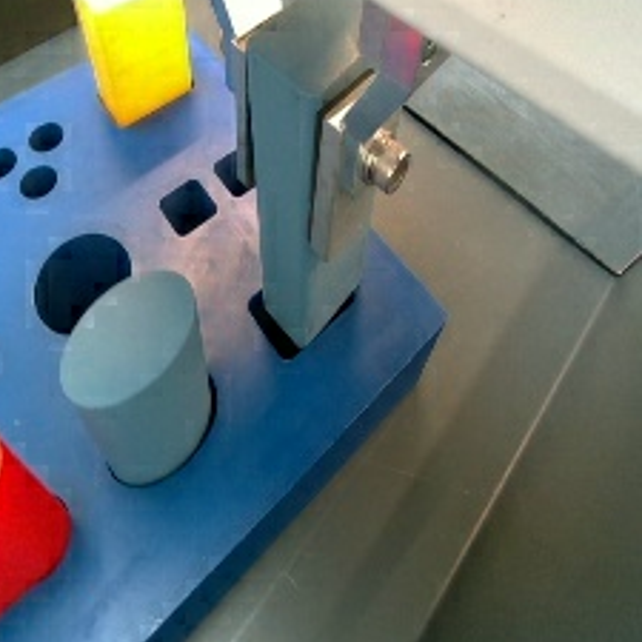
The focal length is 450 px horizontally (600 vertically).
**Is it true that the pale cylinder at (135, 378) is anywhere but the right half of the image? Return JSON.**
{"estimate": "yes"}

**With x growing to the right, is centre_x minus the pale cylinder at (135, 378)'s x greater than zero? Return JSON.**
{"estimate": "yes"}

